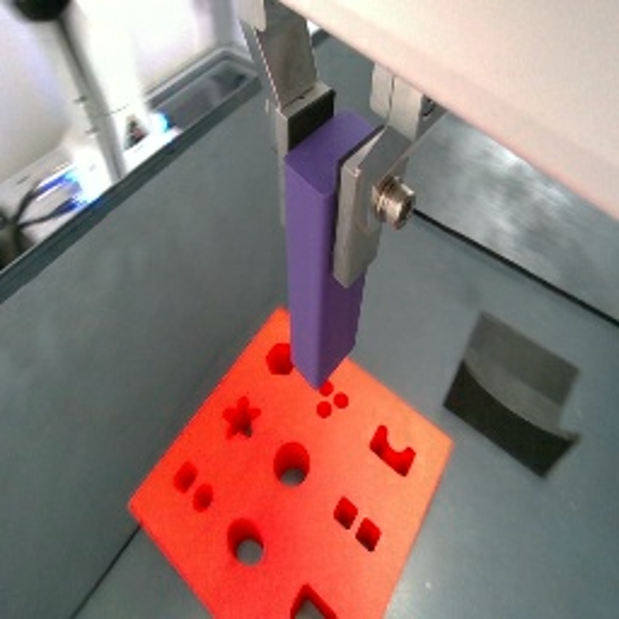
200 mm — is the fixture at (518, 388) closer than that to the camera?
(A) No (B) Yes
A
So is the point at (615, 436) further from the camera than 270 mm, would you say?
(A) No (B) Yes
B
How much distance lies between the fixture at (518, 388) and the point at (615, 436), point to point?
(A) 38 mm (B) 64 mm (C) 110 mm
C
What's nearer the camera in this picture, the point at (535, 293) or the point at (272, 467)?
(A) the point at (535, 293) (B) the point at (272, 467)
B
How far into the scene is the point at (163, 110), counting from the camera?
(A) 504 mm (B) 853 mm (C) 1445 mm
B
How far does the point at (535, 293) sit from the point at (32, 129)?
(A) 1812 mm (B) 901 mm
B
